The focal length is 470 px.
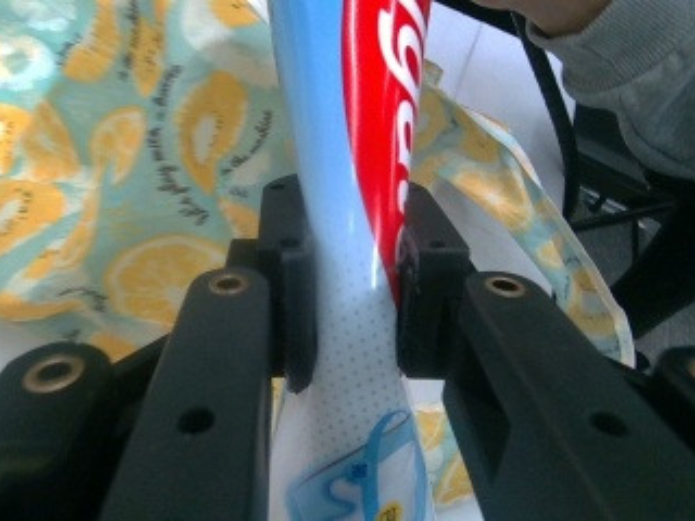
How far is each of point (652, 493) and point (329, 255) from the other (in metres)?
0.064

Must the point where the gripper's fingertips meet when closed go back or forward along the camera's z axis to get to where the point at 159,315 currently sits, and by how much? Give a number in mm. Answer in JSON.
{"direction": "forward", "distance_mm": 108}

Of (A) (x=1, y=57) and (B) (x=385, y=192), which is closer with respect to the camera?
(B) (x=385, y=192)

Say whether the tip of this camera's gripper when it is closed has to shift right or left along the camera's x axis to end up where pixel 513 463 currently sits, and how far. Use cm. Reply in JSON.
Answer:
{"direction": "right", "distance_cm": 2.6}

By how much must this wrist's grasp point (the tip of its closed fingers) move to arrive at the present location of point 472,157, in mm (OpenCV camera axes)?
(77, -56, 178)

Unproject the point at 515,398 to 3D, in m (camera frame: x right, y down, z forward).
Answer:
(0.022, 0.018, 0.063)

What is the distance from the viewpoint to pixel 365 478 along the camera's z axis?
94 millimetres

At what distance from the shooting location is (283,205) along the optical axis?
0.106 metres

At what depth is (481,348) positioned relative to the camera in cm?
7.5

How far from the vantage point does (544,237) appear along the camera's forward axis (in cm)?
28.2

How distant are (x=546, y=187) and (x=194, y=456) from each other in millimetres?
378

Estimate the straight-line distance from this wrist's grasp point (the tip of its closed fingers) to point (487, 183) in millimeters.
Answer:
200

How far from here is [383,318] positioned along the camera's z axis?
9.7 centimetres

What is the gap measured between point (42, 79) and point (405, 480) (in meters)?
0.321

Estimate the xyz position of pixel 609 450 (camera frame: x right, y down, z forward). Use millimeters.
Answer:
(27, 20, 52)

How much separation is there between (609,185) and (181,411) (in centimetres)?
89.8

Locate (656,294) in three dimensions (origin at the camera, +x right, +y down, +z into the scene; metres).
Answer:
(0.320, 0.035, 0.515)

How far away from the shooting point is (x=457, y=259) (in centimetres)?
9.0

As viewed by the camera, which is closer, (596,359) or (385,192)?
(596,359)

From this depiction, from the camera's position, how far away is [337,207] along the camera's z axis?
3.79 inches

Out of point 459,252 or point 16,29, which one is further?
point 16,29

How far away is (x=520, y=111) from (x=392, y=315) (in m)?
0.381

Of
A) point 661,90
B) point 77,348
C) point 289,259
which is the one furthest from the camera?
point 661,90

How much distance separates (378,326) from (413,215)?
0.026 meters

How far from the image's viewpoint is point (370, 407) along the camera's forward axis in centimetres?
9.4

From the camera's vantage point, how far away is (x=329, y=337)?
95mm

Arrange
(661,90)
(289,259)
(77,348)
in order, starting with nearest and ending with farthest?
1. (77,348)
2. (289,259)
3. (661,90)
